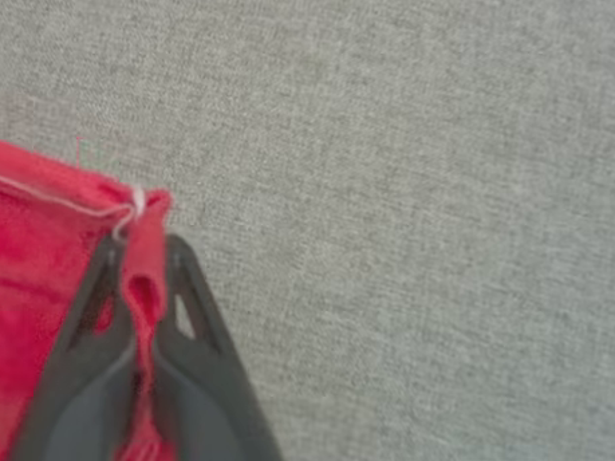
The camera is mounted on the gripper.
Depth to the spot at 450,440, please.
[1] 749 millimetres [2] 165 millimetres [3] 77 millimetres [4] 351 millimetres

[2] 165 millimetres

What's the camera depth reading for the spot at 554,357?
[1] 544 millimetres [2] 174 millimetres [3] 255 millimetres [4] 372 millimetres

[2] 174 millimetres

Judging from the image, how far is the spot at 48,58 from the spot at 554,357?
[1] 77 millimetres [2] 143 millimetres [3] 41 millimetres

[2] 143 millimetres

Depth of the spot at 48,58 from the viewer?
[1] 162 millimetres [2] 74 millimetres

[1] 162 millimetres

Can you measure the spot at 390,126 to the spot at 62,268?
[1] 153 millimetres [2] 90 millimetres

[2] 90 millimetres

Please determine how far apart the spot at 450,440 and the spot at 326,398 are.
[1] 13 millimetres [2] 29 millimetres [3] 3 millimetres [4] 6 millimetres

[2] 29 millimetres

